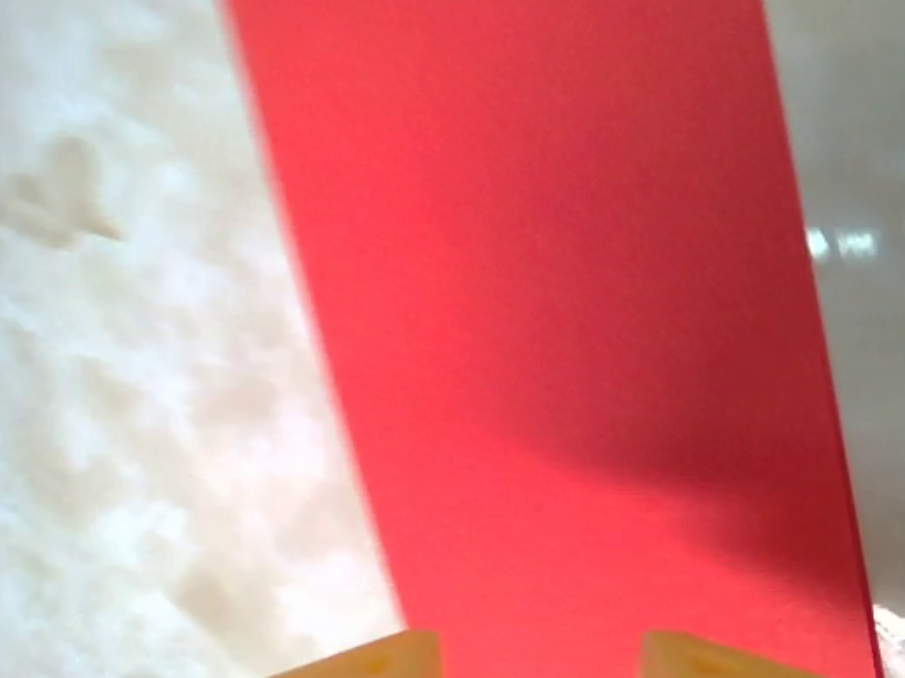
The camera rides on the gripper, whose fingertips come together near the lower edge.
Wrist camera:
In the wrist camera view, aligning the jaws with the red sheet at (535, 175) takes a move of 0.1 centimeters left and 5.7 centimeters up.
The approach-axis offset between the TCP and the red sheet is 4.5 centimeters.
